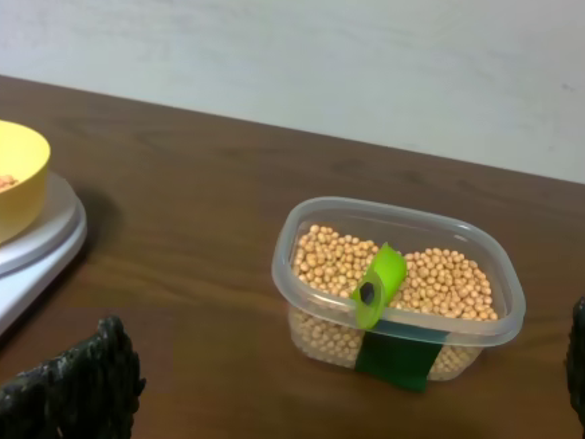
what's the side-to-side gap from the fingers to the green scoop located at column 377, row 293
Right 1.7 cm.
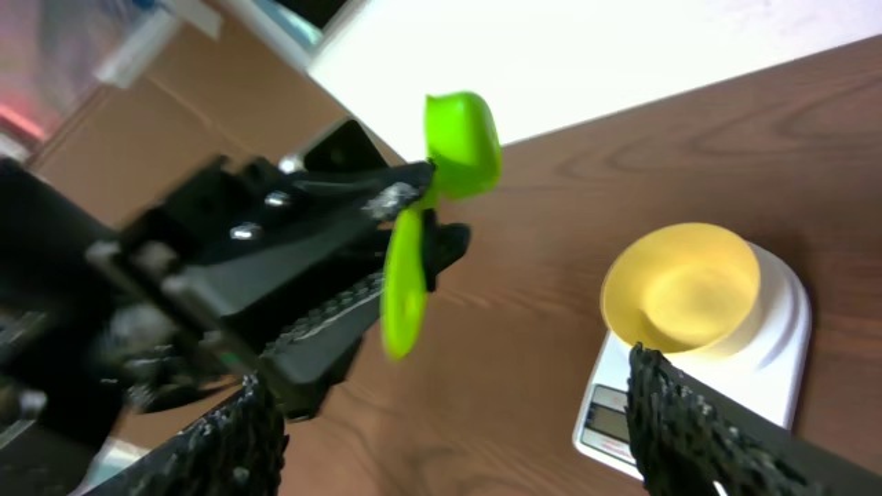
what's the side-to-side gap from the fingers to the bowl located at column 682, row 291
Right 21.3 cm.
